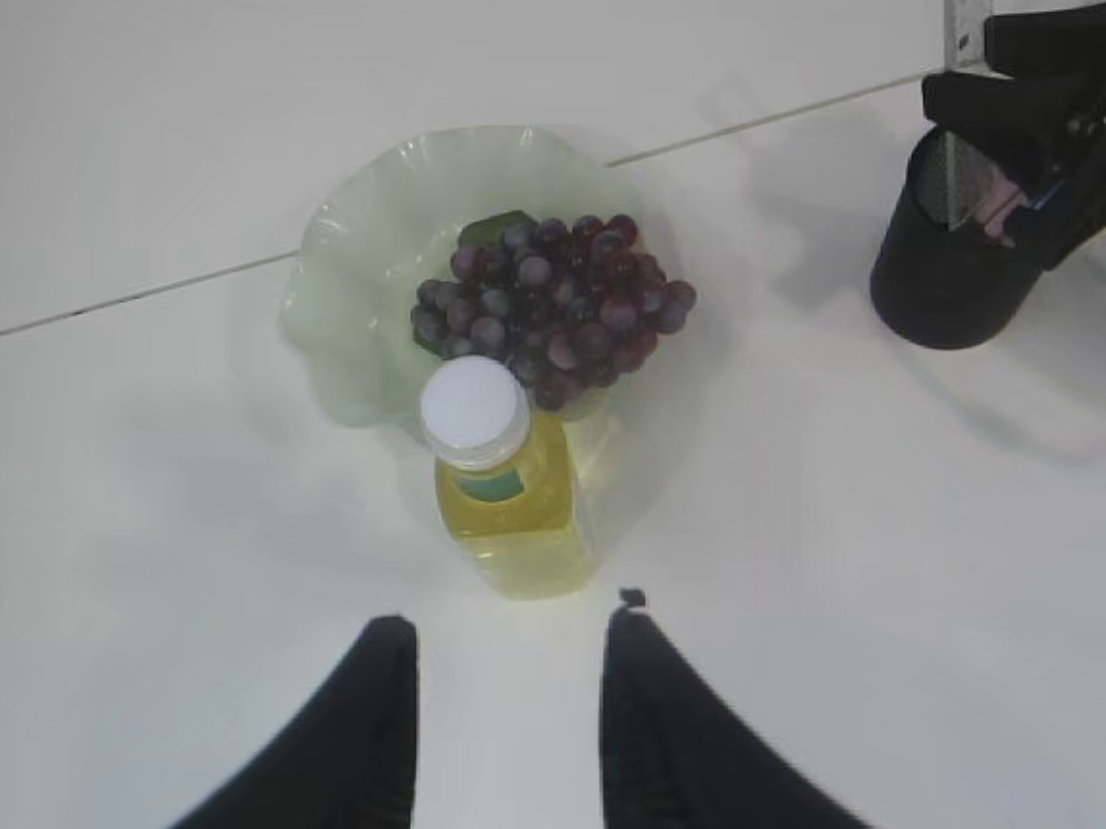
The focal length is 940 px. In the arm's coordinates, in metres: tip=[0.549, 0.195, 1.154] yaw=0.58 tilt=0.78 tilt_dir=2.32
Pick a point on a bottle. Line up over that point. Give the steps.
Bottle: pixel (503, 471)
Where the gripper would land: (628, 805)
Gap right in the image ≈ -0.036 m
Gap up in the image ≈ 0.117 m
Image right, in the arm's axes = (cos(yaw), sin(yaw)) = (cos(0.58), sin(0.58)) = (0.836, 0.548)
Image up, in the arm's axes = (-sin(yaw), cos(yaw)) = (-0.548, 0.836)
Move = gap right * image right + gap up * image up = -0.036 * (0.836, 0.548) + 0.117 * (-0.548, 0.836) = (-0.094, 0.078) m
Goal = tip + move = (0.549, 0.195) + (-0.094, 0.078) = (0.455, 0.273) m
Distance to move = sqrt((-0.094)^2 + 0.078^2) = 0.122 m
Lined up to begin with (within 0.02 m)? 0.122 >= 0.02, so no
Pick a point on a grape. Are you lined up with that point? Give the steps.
Grape: pixel (534, 270)
Where the gripper would land: (628, 805)
Gap right in the image ≈ -0.034 m
Gap up in the image ≈ 0.267 m
Image right, in the arm's axes = (cos(yaw), sin(yaw)) = (cos(0.58), sin(0.58)) = (0.836, 0.548)
Image up, in the arm's axes = (-sin(yaw), cos(yaw)) = (-0.548, 0.836)
Move = gap right * image right + gap up * image up = -0.034 * (0.836, 0.548) + 0.267 * (-0.548, 0.836) = (-0.175, 0.205) m
Goal = tip + move = (0.549, 0.195) + (-0.175, 0.205) = (0.374, 0.400) m
Distance to move = sqrt((-0.175)^2 + 0.205^2) = 0.270 m
Lined up (within 0.02 m)? 0.270 >= 0.02, so no
